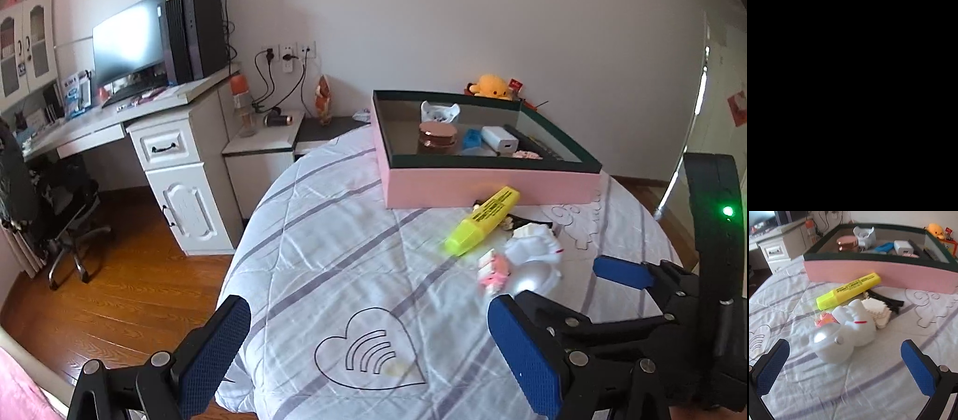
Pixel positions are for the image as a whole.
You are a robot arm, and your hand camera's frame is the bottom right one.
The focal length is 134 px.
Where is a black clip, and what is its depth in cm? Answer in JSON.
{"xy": [887, 299], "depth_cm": 18.7}
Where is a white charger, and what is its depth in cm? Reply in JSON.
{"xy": [902, 247], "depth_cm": 27.5}
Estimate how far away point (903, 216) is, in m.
0.971
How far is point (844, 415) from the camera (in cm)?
9.5
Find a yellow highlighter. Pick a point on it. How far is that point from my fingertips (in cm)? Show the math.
Where the fingertips would meet: at (845, 339), depth ~ 12.9 cm
Yellow highlighter: at (849, 289), depth ~ 19.6 cm
Ahead = object depth - fingertip depth = 19.6 - 12.9 = 6.7 cm
Right of the fingertips ~ 0.6 cm
Down from the fingertips ~ -5.6 cm
Distance = sqrt(ahead**2 + right**2 + down**2) = sqrt(6.7**2 + 0.6**2 + (-5.6)**2) = 8.8 cm
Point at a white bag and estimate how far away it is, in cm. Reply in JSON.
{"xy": [864, 235], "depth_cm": 30.6}
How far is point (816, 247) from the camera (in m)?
0.262
